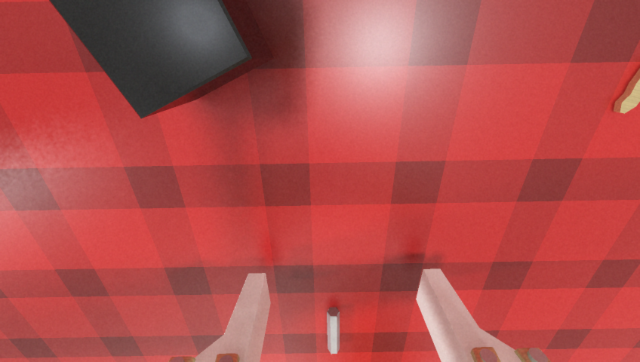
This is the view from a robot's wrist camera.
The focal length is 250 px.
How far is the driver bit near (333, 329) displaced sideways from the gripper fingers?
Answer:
0.4 cm to the left.
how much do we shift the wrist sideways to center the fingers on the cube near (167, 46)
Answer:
4.4 cm to the left.
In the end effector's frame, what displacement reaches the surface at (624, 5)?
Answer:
8.3 cm to the right, 10.9 cm up, 1.3 cm forward.
